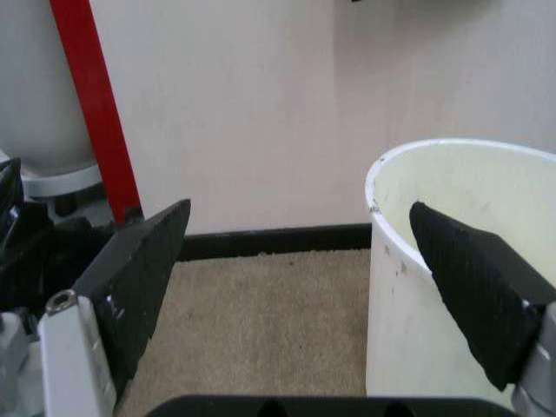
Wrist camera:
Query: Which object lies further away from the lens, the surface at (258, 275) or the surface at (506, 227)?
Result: The surface at (258, 275), it's more distant.
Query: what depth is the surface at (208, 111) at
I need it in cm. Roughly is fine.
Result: I'd say 55 cm.
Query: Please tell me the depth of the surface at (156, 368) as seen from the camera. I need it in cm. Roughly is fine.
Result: It's roughly 47 cm from the lens.
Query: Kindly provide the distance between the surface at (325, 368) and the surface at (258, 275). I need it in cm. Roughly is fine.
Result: Looks like 22 cm.
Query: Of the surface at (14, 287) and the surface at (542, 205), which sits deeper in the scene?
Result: The surface at (14, 287) is the more distant one.
